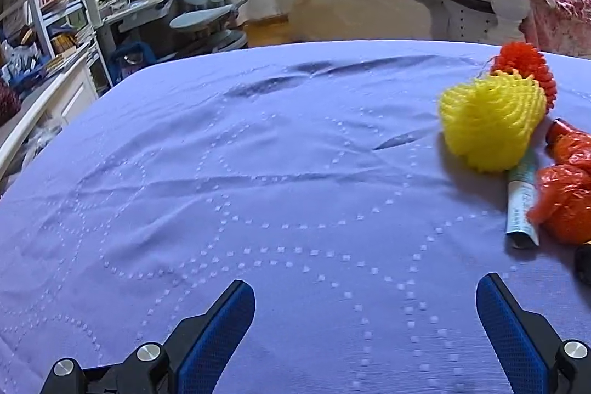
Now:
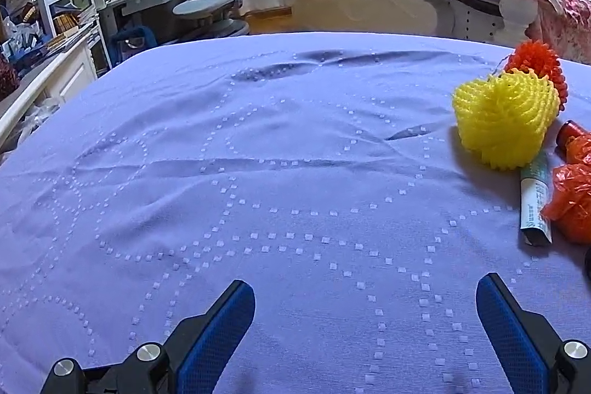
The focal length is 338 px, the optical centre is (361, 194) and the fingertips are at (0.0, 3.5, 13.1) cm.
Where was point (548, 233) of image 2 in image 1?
[534, 236]
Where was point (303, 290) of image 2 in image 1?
[293, 301]
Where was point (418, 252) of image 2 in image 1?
[404, 260]
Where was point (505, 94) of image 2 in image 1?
[487, 99]
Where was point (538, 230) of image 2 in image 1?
[523, 233]
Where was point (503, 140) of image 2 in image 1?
[488, 145]
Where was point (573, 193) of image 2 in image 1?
[559, 194]
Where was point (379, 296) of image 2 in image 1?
[365, 305]
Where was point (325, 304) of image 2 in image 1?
[313, 314]
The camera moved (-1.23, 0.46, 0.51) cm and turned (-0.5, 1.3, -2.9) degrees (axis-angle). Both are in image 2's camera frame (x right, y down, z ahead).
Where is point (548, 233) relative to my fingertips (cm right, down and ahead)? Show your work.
Same point in image 1: (534, 236)
Lens distortion: too large to triangulate
Estimated depth: about 15.7 cm
Right of the camera: about 9.8 cm
Down from the camera: about 2.0 cm
From the fingertips = (right, down, depth) - fingertips = (9.8, 2.0, 15.7) - (0.0, 3.5, 13.1) = (9.8, -1.5, 2.6) cm
Between the fingers? no
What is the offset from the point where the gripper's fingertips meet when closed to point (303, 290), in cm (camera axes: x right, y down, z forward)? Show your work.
Same point in image 1: (293, 301)
Lens distortion: too large to triangulate
Estimated depth: about 14.7 cm
Right of the camera = (x - centre x) * depth / focal length = (303 - 361) * 14.7 / 338 = -2.5 cm
Down from the camera = (y - centre y) * depth / focal length = (290 - 194) * 14.7 / 338 = 4.2 cm
From the fingertips = (right, down, depth) - fingertips = (-2.5, 4.2, 14.7) - (0.0, 3.5, 13.1) = (-2.5, 0.7, 1.6) cm
Between the fingers? maybe
